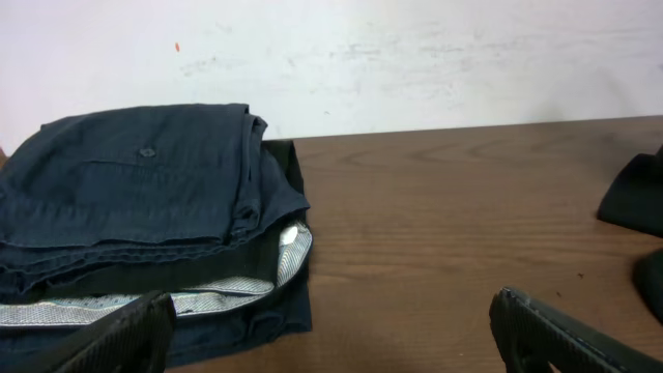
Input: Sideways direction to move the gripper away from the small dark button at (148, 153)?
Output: right
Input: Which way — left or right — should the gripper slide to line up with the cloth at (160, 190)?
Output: left
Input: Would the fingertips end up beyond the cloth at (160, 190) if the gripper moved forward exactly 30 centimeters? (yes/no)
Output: Yes.
